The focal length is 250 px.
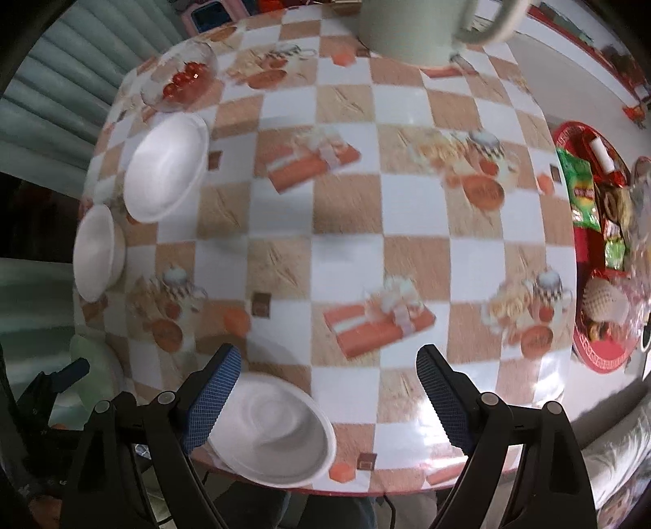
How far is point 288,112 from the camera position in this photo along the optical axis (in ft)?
0.80

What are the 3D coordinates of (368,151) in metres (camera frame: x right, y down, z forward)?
(0.042, -0.127, 0.232)

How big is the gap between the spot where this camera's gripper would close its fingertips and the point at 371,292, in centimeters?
10.7

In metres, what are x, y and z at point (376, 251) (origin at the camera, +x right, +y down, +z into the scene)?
(0.046, -0.022, 0.228)

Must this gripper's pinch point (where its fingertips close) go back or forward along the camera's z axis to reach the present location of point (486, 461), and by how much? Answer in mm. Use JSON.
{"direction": "back", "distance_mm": 89}

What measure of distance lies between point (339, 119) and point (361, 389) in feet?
0.93

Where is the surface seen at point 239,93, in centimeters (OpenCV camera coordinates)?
(-11.7, -24.2, 25.4)

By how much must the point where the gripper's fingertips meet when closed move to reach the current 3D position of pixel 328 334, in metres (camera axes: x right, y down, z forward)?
(0.001, 0.019, 0.100)

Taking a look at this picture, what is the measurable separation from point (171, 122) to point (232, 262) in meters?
0.21

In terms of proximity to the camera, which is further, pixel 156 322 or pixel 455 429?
pixel 156 322

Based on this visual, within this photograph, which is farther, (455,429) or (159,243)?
(159,243)

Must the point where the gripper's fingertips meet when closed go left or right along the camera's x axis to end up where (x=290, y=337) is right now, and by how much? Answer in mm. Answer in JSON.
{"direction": "left", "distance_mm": 36}

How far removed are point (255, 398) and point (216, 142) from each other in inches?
11.54

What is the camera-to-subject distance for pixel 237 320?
0.788 feet

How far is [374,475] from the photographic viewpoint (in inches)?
8.44

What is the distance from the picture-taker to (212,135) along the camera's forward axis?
0.25 meters

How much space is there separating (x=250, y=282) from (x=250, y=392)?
0.362ft

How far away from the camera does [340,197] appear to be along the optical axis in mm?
234

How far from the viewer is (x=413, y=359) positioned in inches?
8.64

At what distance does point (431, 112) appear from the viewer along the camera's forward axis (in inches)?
8.90

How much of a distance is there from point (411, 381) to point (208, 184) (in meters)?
0.30

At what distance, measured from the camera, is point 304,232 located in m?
0.24

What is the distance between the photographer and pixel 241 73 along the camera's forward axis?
0.26m

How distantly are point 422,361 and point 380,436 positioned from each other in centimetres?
17.6
